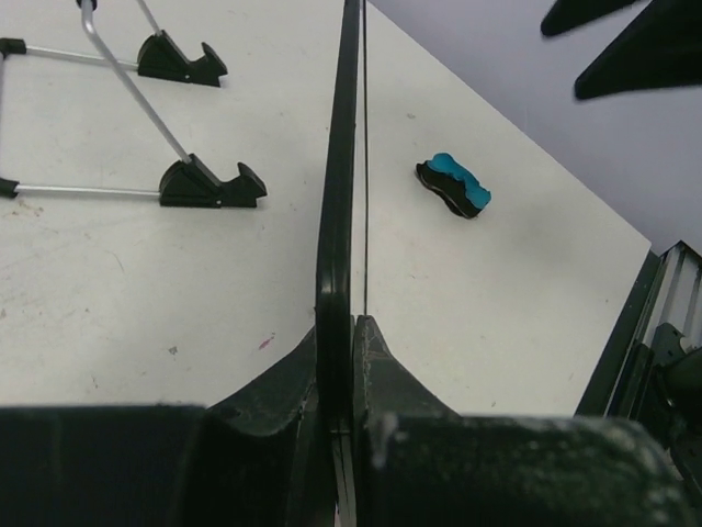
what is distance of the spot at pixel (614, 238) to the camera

58.2 cm.

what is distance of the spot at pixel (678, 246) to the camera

63.7 cm.

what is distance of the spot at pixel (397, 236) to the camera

41.6 cm.

